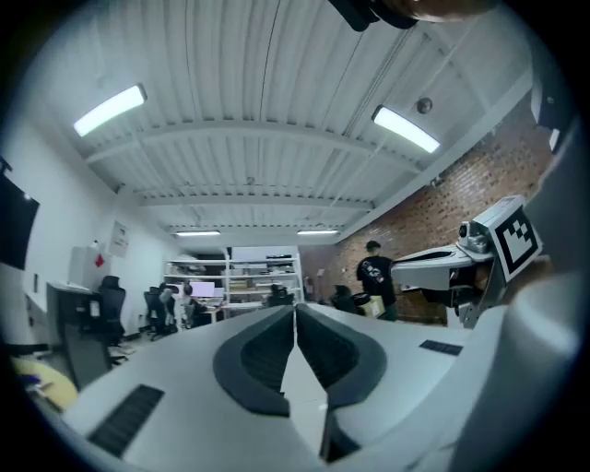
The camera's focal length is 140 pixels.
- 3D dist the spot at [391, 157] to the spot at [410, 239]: 7.4 ft
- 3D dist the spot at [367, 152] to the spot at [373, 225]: 10.2 ft
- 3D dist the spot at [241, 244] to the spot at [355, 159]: 18.7 ft
